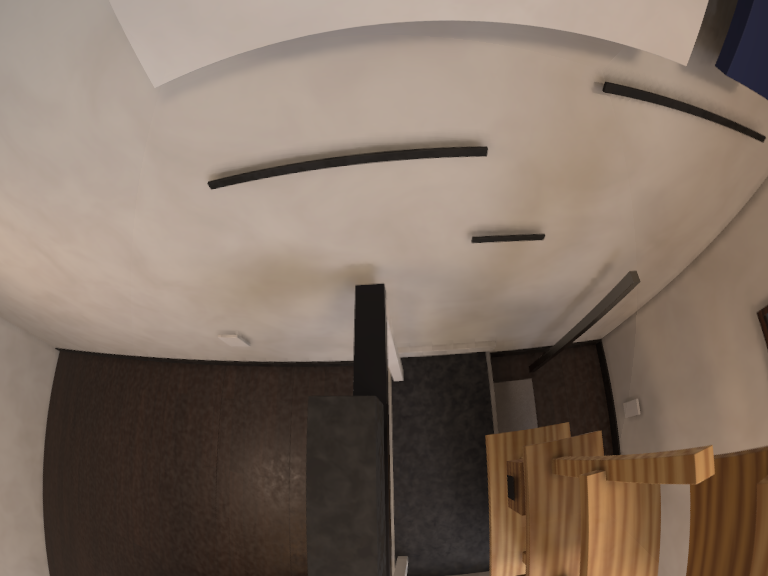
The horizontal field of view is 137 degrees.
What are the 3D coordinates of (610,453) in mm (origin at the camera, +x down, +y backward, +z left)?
(1247, -1781, -1706)

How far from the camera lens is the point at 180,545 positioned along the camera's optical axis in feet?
5.60

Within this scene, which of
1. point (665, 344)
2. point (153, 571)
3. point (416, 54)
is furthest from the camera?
point (153, 571)

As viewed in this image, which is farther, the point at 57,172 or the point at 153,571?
the point at 153,571

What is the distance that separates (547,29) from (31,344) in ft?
17.32

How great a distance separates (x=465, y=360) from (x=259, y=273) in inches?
56.22

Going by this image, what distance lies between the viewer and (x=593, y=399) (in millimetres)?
2003

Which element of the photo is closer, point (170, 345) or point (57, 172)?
point (57, 172)

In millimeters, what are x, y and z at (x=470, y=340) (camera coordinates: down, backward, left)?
(330, -1957, -543)

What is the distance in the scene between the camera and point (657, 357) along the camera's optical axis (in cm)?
142.8

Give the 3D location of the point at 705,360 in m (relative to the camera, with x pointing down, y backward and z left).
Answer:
(0.365, -1.013, -1.620)

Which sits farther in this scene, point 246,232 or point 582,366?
point 582,366

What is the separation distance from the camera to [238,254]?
3.540 feet

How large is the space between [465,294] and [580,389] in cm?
151.8

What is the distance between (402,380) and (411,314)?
644 millimetres

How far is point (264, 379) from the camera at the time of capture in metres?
2.38

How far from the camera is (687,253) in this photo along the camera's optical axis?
1062 mm

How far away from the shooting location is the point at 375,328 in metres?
1.01

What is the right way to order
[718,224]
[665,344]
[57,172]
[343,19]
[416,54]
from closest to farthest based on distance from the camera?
[343,19]
[416,54]
[57,172]
[718,224]
[665,344]

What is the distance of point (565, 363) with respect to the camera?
85.52 inches

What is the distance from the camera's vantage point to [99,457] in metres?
2.08

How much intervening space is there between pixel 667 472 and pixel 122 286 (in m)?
2.12

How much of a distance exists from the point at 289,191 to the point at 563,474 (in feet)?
4.14
